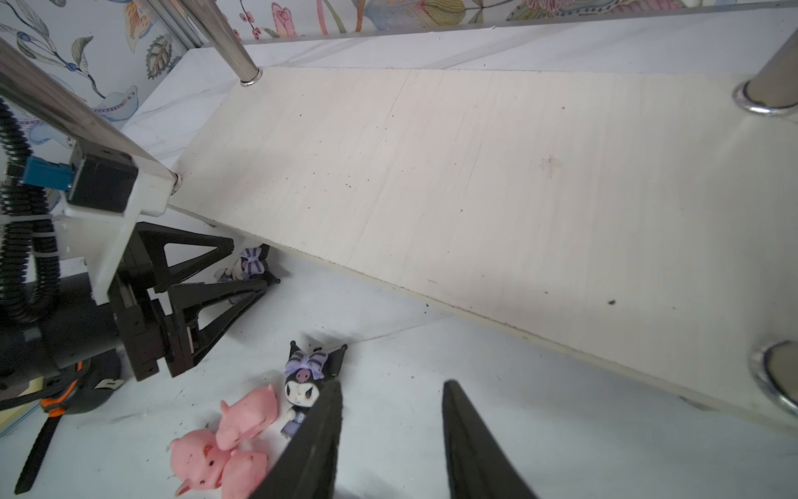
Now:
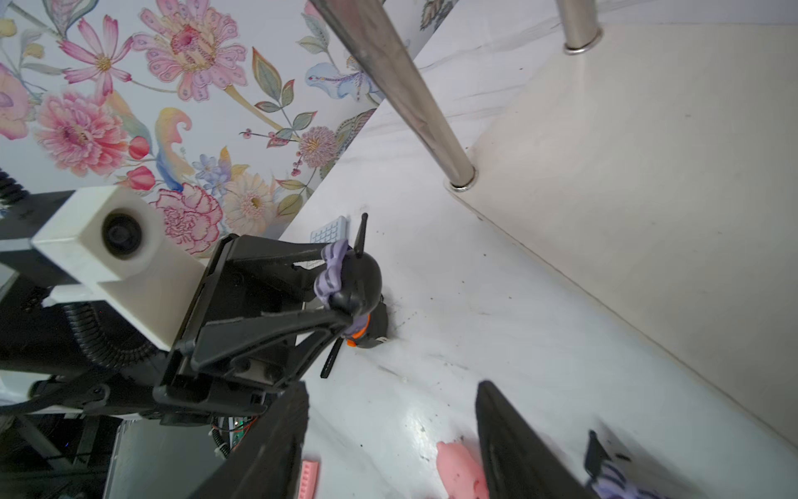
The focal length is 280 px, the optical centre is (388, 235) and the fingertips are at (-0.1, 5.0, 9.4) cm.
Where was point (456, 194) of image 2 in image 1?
[169, 197]
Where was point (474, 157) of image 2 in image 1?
[178, 168]
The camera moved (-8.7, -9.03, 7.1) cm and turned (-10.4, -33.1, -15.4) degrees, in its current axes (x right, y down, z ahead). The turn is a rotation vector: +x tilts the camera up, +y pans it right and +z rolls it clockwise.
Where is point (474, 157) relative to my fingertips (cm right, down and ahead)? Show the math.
In image 1: (178, 168)
Lens distortion: small
Corrected for the turn = (178, 168) rotated by (10.4, 33.1, 15.4) degrees = (389, 102)
Disparity in x = 389 - 474 = -85 px
Pixels from centre = 389 - 388 = 1 px
Depth = (focal length * move right - pixels from centre * move ahead) / disparity = (280 * (-8.7) - 1 * 7.1) / (-85) = (-2436 - 7.1) / (-85) = -2443.1 / (-85) = 28.7 cm
Right of the camera ~ 8.9 cm
Down from the camera ~ -7.5 cm
Offset = (right, down, depth) - fingertips = (8.9, -7.5, 28.7) - (-0.1, 5.0, 9.4) = (9.0, -12.5, 19.3) cm
If I closed now, would that point be between the fingertips? no
